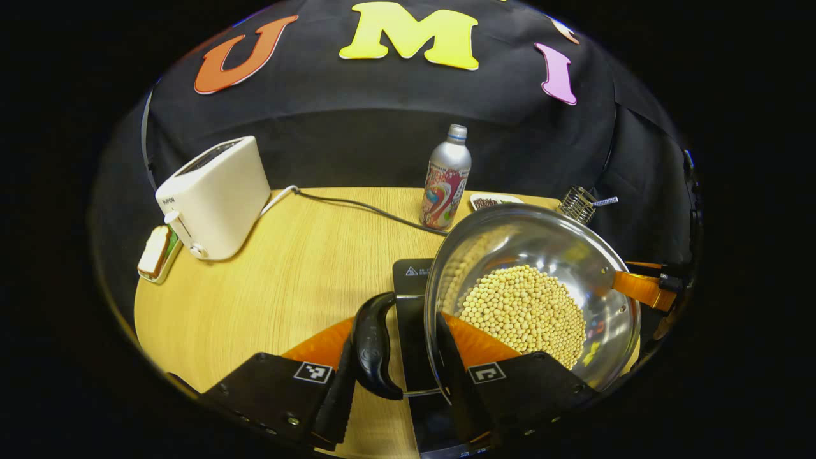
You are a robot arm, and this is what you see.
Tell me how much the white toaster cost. Can't tell from the photo.
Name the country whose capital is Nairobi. Nairobi is the capital of Kenya.
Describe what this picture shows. A fisheye view shows a gripper at a wooden table with a toaster, a bottle and a metal bowl of pale round beans, in front of a black cloth with colorful letters.
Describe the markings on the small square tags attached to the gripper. They have blocky black-and-white patterns, like printed square codes.
For my lab report, what is the width of the drink bottle @ (x=447, y=178) (millimeters)? 59
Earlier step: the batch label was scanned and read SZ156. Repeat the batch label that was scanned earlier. The batch label was SZ156.
